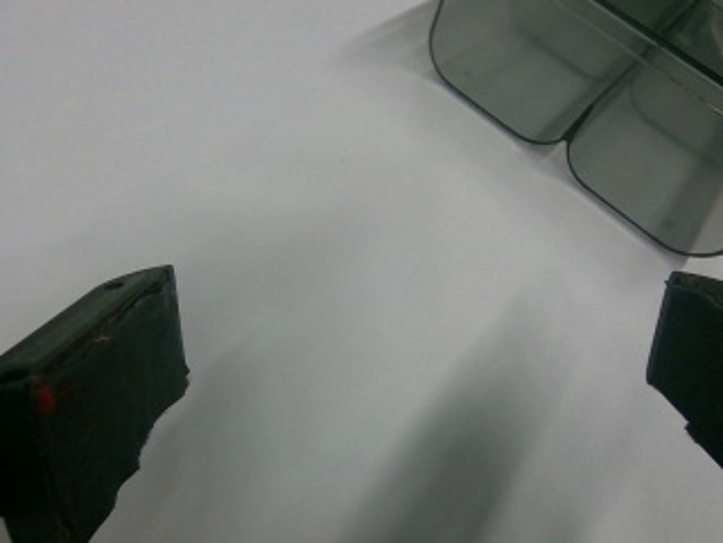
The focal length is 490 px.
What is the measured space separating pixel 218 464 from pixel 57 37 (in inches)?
5.48

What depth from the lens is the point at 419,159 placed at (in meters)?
0.158

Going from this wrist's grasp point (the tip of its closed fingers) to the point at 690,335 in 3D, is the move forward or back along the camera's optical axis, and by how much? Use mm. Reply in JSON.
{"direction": "back", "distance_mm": 33}

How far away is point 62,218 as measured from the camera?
0.123 meters

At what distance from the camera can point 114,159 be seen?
0.441 feet

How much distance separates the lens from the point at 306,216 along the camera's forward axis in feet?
0.453

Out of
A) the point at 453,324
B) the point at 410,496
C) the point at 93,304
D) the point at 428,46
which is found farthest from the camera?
the point at 428,46

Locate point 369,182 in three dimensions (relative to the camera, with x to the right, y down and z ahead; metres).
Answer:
(0.002, -0.027, 0.149)

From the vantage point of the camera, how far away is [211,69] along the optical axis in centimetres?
15.9

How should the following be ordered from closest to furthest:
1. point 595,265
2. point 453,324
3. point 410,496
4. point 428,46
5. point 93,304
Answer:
point 93,304, point 410,496, point 453,324, point 595,265, point 428,46

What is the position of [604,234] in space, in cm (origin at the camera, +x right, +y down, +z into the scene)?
(8.0, -1.2, 15.9)

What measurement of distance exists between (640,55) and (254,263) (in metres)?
0.119

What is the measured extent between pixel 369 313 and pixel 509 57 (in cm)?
9.7

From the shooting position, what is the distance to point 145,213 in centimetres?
12.8

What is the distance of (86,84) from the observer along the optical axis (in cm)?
14.5

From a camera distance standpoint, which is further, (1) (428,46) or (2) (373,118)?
(1) (428,46)

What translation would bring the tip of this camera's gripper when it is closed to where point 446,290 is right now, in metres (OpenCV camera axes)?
(0.012, -0.002, 0.022)

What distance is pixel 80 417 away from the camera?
0.203 feet

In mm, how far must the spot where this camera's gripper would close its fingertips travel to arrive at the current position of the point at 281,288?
35

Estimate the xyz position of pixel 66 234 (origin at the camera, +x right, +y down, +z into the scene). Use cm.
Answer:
(-7.2, -0.9, 12.1)

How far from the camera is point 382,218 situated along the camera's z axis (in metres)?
0.143

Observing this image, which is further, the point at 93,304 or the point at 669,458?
the point at 669,458

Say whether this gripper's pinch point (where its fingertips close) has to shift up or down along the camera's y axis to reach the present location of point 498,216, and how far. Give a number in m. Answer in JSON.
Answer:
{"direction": "up", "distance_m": 0.025}

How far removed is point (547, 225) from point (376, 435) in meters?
0.088

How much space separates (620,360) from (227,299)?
0.356 ft

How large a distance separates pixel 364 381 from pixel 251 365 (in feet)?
0.088

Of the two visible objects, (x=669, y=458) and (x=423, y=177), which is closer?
(x=669, y=458)
